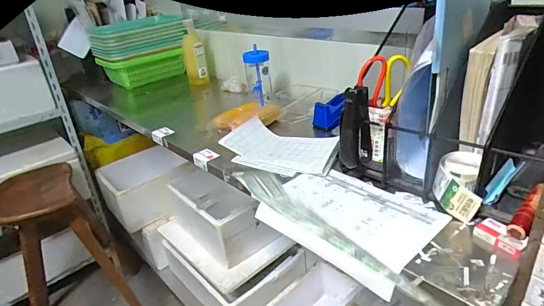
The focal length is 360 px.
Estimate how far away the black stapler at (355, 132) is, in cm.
69.0
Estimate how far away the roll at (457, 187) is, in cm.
61.3
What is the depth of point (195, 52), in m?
1.381
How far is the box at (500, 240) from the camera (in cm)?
54.8
